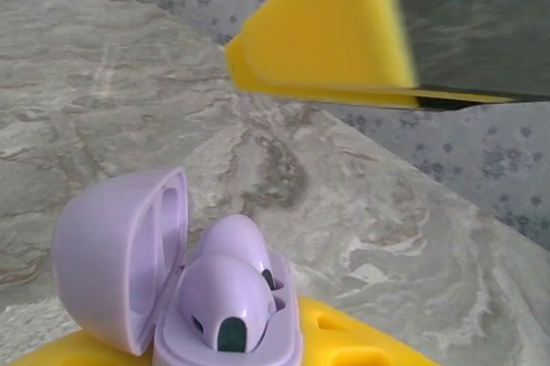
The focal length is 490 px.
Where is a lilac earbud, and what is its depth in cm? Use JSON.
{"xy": [226, 301], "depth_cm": 6.2}
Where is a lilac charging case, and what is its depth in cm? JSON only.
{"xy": [120, 239], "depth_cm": 6.0}
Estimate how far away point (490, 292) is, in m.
0.422
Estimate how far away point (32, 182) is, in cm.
33.8
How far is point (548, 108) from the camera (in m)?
0.543
